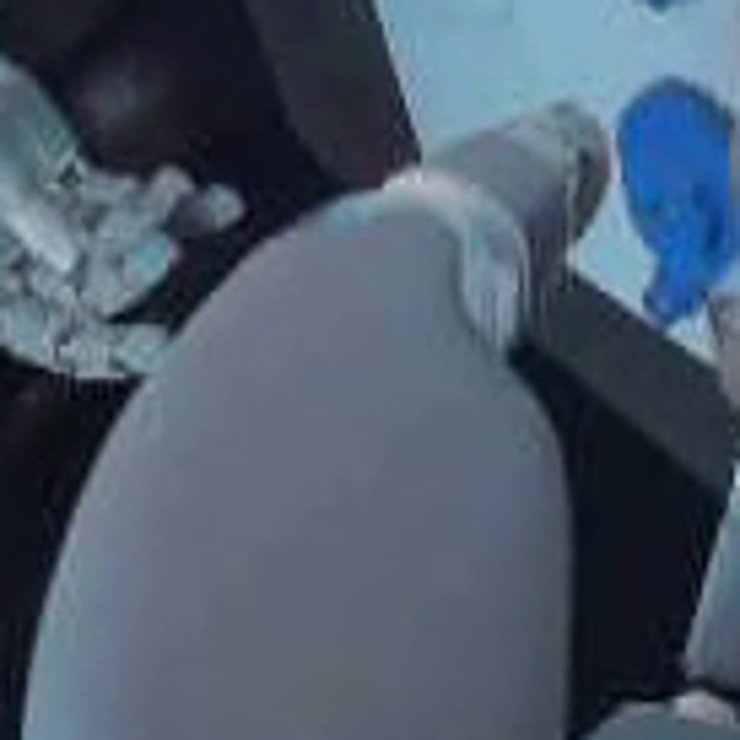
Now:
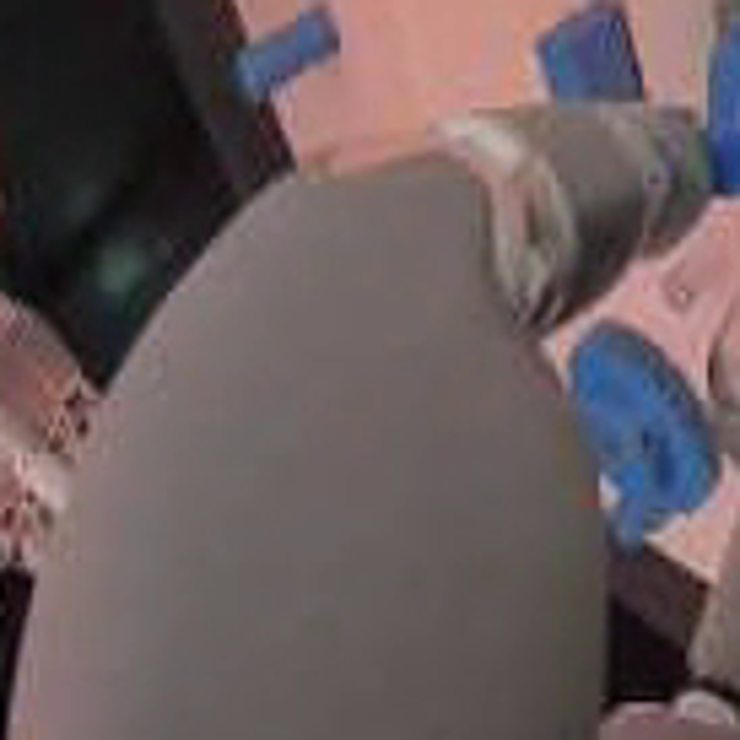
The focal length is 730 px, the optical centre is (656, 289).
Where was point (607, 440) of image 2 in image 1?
[653, 199]
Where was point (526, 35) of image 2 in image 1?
out of view
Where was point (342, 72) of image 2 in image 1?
out of view
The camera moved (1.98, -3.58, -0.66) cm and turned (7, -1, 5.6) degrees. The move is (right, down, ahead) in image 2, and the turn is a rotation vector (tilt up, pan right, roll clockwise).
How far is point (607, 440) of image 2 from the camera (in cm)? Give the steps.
Match in image 1: (653, 199)
Lens distortion: too large to triangulate
Depth by eye: about 24.0 cm
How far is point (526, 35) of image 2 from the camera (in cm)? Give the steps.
Match in image 1: out of view, so can't triangulate
Depth by eye: about 18.6 cm
